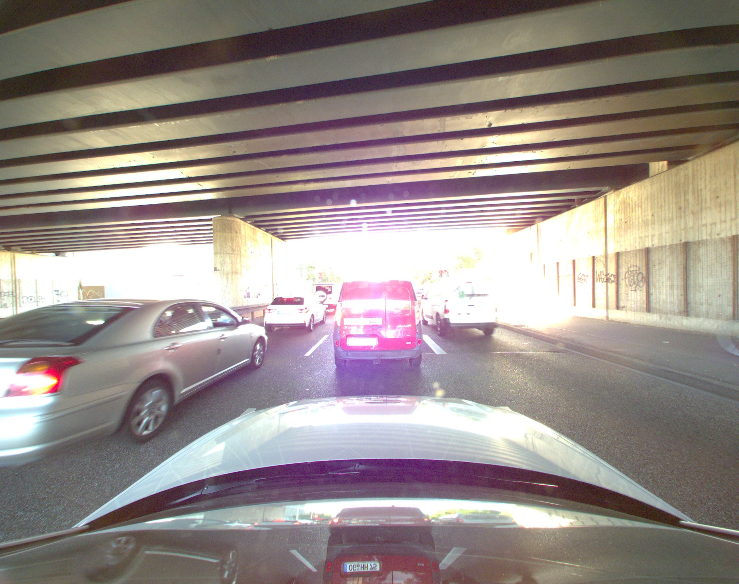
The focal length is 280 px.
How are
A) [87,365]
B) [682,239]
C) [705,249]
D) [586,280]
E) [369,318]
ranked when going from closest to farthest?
[87,365], [369,318], [705,249], [682,239], [586,280]

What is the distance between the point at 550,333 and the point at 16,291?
33173 mm

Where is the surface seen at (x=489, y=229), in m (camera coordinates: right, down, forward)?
(7.52, -3.98, 18.16)

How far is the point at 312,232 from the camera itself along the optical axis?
1760 cm

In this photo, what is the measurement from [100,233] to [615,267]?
2598cm

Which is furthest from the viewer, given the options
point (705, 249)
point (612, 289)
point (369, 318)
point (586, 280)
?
point (586, 280)

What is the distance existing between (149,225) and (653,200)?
21688 millimetres

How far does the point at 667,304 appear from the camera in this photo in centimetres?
809

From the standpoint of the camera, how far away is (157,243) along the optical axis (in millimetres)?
20654

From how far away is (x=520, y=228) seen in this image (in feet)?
61.4

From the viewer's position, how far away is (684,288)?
24.9ft

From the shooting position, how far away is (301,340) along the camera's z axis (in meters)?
8.57

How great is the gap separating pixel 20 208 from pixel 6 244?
489 inches

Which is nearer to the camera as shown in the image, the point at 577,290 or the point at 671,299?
the point at 671,299

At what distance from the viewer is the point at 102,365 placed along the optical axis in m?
2.41

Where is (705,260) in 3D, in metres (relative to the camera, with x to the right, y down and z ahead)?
(8.54, -0.75, 7.13)

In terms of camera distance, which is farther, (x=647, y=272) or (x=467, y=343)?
(x=647, y=272)

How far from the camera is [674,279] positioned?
7.88 meters

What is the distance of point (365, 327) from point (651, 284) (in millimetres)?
9414

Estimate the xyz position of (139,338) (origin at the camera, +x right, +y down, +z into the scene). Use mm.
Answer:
(-2430, 492, 2855)

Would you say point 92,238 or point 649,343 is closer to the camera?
point 649,343

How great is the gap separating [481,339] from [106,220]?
1876cm

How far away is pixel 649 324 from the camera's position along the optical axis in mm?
8665
